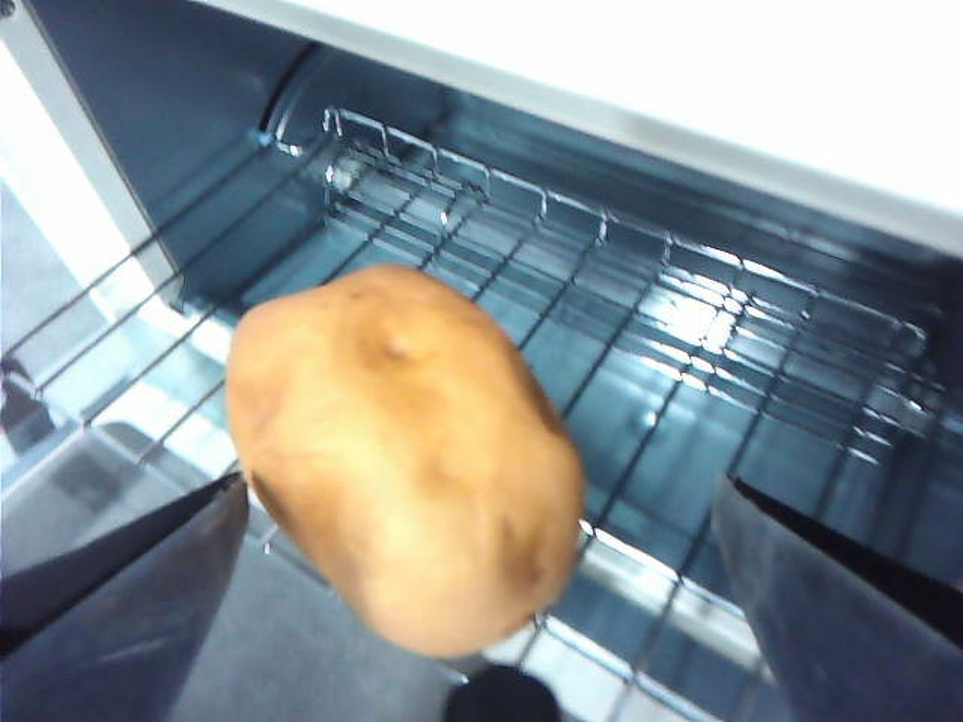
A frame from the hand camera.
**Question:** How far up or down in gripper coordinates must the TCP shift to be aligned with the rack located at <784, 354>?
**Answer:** down by 26 mm

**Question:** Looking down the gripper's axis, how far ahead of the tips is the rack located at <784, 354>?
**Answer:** 144 mm

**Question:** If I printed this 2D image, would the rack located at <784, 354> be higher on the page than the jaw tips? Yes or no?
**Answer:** yes

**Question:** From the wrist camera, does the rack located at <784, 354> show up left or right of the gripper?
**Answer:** right

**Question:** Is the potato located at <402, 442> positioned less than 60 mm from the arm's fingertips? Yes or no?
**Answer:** yes

